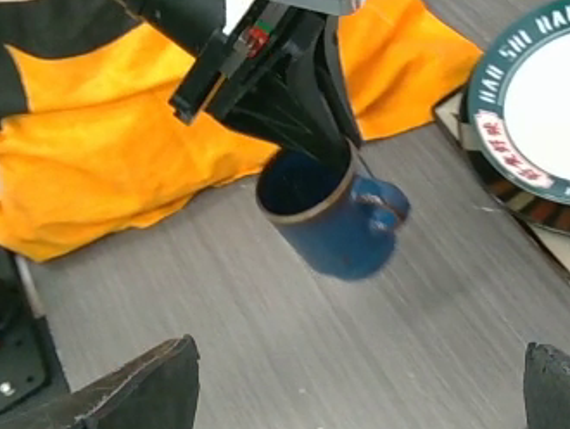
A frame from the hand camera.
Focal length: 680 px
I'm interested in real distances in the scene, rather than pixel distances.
how far is it the spot at pixel column 367, row 56 to the spot at pixel column 432, row 116
Use a full sentence. The distance from the spot at pixel column 367, row 56 to the spot at pixel column 432, row 116 is 0.082 metres.
How far is the spot at pixel column 80, row 75 from me, looking through this camera? Use a full sentence. The spot at pixel column 80, row 75 lies at roughly 0.564 metres from the camera.
is the spot at pixel column 310, row 108 closer than 0.81 metres to the camera
Reply YES or NO. YES
Length of the straight line joining the spot at pixel column 59, row 180 and the spot at pixel column 71, row 14? Use a full sentence. The spot at pixel column 59, row 180 and the spot at pixel column 71, row 14 sit about 0.139 metres from each other.
Compute the depth of the spot at pixel column 367, row 56 in camera coordinates. Use a full sentence. The camera depth at the spot at pixel column 367, row 56 is 0.609 metres.
Measured from the camera, is the spot at pixel column 59, row 180 farther than the spot at pixel column 266, row 47? Reply YES or NO. YES
Distance from the spot at pixel column 310, row 108 to the spot at pixel column 266, row 47? Use a full sentence. The estimated distance from the spot at pixel column 310, row 108 to the spot at pixel column 266, row 47 is 0.054 metres.
